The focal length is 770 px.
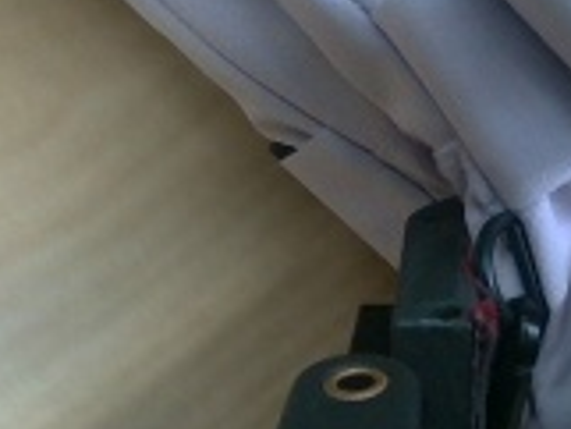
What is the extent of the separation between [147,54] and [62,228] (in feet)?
0.142

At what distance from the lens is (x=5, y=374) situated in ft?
0.451

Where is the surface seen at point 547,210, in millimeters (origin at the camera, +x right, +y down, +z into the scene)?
(30, 0, 86)

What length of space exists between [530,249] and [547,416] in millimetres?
19

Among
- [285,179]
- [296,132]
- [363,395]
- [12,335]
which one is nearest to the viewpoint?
[363,395]

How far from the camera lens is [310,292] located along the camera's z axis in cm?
15.0

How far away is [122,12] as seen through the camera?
0.177 meters

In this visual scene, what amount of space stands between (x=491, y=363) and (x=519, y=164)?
23mm

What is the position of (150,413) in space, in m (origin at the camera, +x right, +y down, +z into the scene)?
(-0.022, 0.033, 0.136)

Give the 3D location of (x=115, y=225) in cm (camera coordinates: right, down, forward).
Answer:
(-3.0, 0.2, 15.2)

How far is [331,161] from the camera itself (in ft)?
0.376

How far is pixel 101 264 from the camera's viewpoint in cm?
14.8

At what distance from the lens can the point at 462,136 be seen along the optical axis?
8.8 cm

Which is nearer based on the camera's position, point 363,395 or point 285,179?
point 363,395

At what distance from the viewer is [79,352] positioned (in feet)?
0.460

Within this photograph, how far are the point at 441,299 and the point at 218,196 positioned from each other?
0.277 ft

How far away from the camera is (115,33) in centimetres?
17.4

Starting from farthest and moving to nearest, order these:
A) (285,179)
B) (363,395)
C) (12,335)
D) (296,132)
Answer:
(285,179) > (12,335) > (296,132) > (363,395)

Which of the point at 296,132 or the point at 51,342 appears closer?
the point at 296,132

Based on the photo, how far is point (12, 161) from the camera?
0.513 ft

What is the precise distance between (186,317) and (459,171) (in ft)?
0.228

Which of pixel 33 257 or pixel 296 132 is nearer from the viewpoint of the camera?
pixel 296 132
